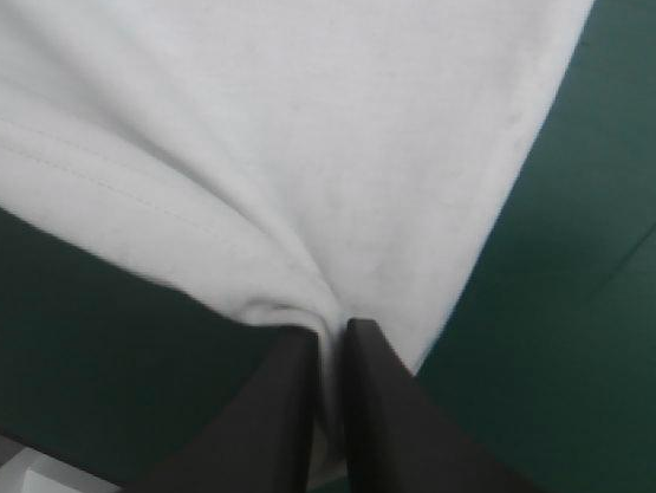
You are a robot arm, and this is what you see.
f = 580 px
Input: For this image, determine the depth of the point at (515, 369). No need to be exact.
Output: about 0.16 meters
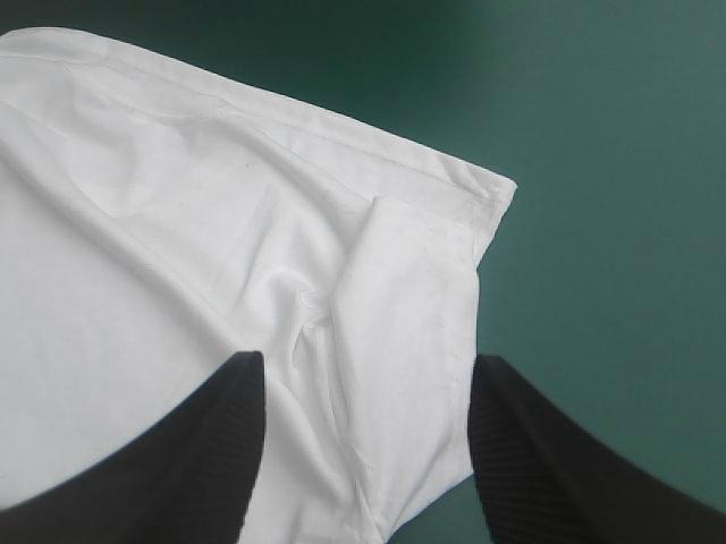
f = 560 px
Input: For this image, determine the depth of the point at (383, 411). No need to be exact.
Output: about 0.33 meters
